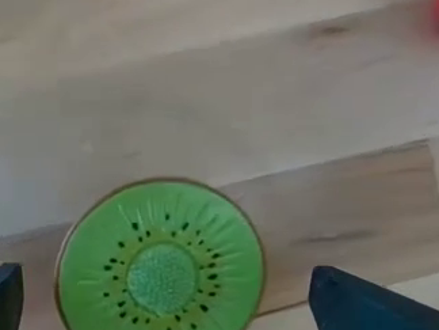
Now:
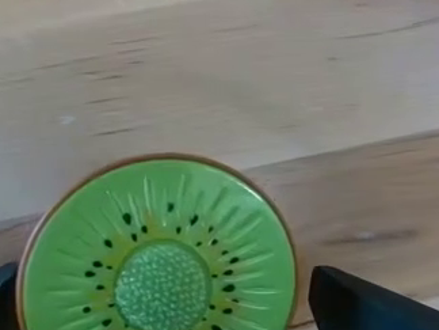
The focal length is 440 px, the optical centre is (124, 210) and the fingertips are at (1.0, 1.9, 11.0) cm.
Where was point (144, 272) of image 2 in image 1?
[148, 266]
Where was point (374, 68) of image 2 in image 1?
[332, 100]
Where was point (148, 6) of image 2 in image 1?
[150, 56]
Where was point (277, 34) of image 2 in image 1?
[252, 75]
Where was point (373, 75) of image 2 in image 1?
[331, 106]
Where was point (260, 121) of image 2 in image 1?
[240, 146]
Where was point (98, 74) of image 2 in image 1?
[110, 111]
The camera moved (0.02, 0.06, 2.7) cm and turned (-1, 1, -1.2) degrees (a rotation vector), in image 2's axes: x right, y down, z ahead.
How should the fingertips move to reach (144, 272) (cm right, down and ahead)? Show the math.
Same point in image 1: (148, 266)
Lens distortion: small
Corrected for the turn = (148, 266) rotated by (1, -1, 1.2) degrees = (139, 259)
Shift in y = 259 − 272 = -13 px
Pixels from centre = 259 − 210 = 49 px
Depth = (focal length × move down − pixels from centre × move ahead) / shift = (440 × 0.06 − 49 × 2.7) / (-13) = (26.4 − 132.3) / (-13) = -105.9 / (-13) = 8.1 cm
Right of the camera = (x − centre x) × depth / focal length = (144 − 124) × 8.1 / 440 = 0.4 cm
Down from the camera = (y − centre y) × depth / focal length = (272 − 210) × 8.1 / 440 = 1.1 cm
From the fingertips = (right, down, depth) − fingertips = (0.4, 1.1, 8.1) − (1.0, 1.9, 11.0) = (-0.6, -0.8, -2.9) cm
Would the fingertips close on that exact spot? maybe
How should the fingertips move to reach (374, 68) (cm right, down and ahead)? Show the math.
Same point in image 1: (332, 100)
Lens distortion: small
Corrected for the turn = (332, 100) rotated by (1, -1, 1.2) degrees = (326, 97)
Shift in x = 326 − 374 = -48 px
Pixels from centre = 326 − 124 = 202 px
Depth = (focal length × move right − pixels from centre × move ahead) / shift = (440 × 0.02 − 202 × 2.7) / (-48) = (8.8 − 545.4) / (-48) = -536.6 / (-48) = 11.2 cm
Right of the camera = (x − centre x) × depth / focal length = (374 − 124) × 11.2 / 440 = 6.4 cm
Down from the camera = (y − centre y) × depth / focal length = (68 − 210) × 11.2 / 440 = -3.6 cm
From the fingertips = (right, down, depth) − fingertips = (6.4, -3.6, 11.2) − (1.0, 1.9, 11.0) = (5.4, -5.5, 0.2) cm
Would the fingertips close on that exact spot? no
